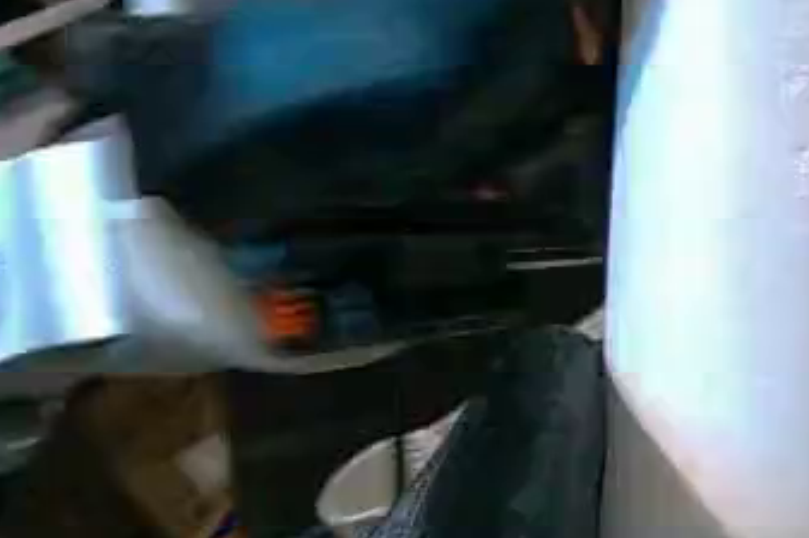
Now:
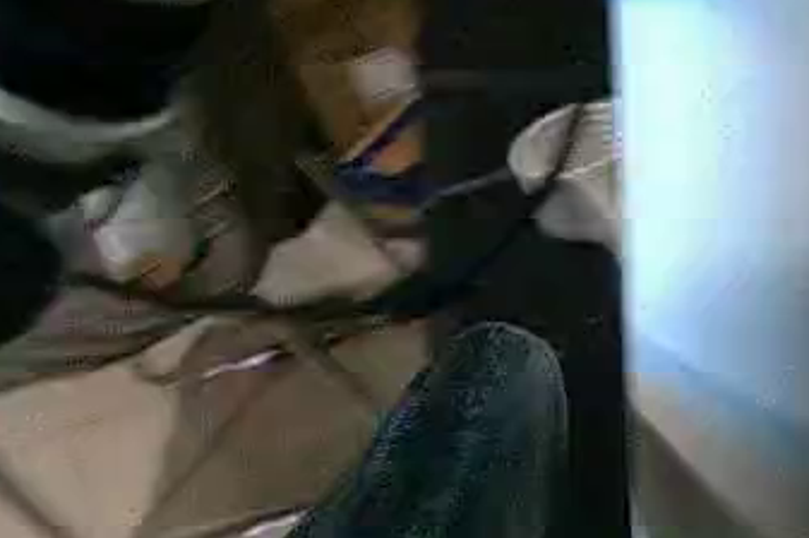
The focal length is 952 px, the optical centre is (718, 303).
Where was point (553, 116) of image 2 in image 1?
[364, 456]
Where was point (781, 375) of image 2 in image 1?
moved
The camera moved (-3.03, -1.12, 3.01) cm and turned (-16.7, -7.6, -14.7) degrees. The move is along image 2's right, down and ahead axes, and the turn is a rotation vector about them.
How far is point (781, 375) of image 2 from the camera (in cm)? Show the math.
Same point in image 1: it moved, so can't triangulate
Depth by eye: about 8.8 cm
